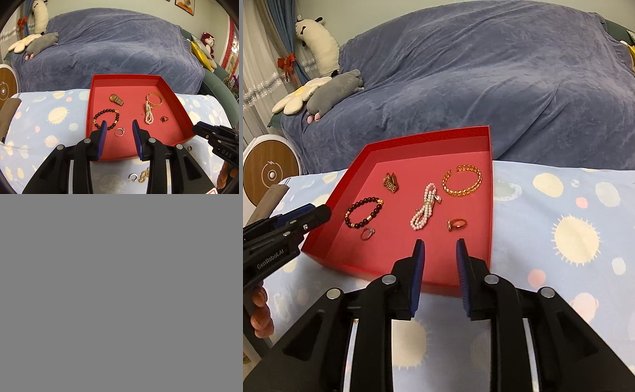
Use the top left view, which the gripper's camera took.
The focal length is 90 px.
Q: Roughly how far is the sofa at (119, 49) from point (174, 80) in the actual scene, in m?
A: 0.567
Q: closer one? the gold watch at (116, 99) / the sofa at (119, 49)
A: gold watch
Q: Assess if the red stone at (164, 118) is at a larger distance from the camera than point (85, 65). (Y/N)
A: N
Q: At what distance from the camera does the red tray at (177, 104) appear, in m?
A: 0.230
Q: What's the difference between how far point (159, 26) is and how far point (113, 164) is from the camera, in m?
A: 0.728
Q: farther from camera: point (174, 80) than point (67, 142)? (Y/N)
A: Y
Q: Camera distance of point (162, 65), in m?
A: 0.684
Q: Based on this photo, what's the distance between point (97, 90) and the gold watch at (116, 99), in m?
A: 0.077
